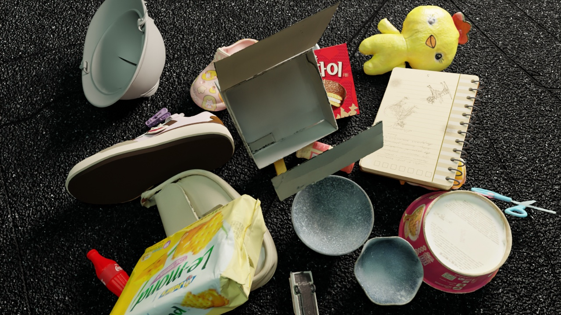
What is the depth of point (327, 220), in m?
0.661
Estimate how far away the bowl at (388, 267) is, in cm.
65.5
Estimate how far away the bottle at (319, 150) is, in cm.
74.1
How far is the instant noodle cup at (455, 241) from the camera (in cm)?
66.6
